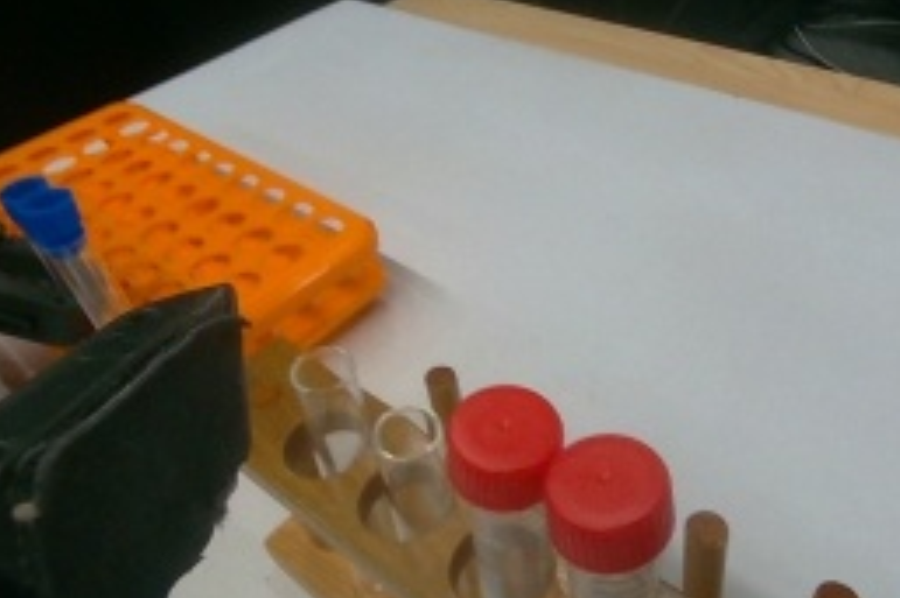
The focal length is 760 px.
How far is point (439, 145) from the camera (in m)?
0.472
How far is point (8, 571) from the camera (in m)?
0.056
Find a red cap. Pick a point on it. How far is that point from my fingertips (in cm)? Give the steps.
Where the fingertips would meet: pixel (594, 330), depth: about 11.2 cm
Red cap: pixel (611, 501), depth: about 11.9 cm
Ahead = object depth - fingertip depth = 11.9 - 11.2 = 0.7 cm
Right of the fingertips: about 0.3 cm
Down from the fingertips: about 2.7 cm
Total distance = sqrt(ahead^2 + right^2 + down^2) = sqrt(0.7^2 + 0.3^2 + 2.7^2) = 2.8 cm
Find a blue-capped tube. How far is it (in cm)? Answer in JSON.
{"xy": [36, 204], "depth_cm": 24.0}
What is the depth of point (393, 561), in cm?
16.7
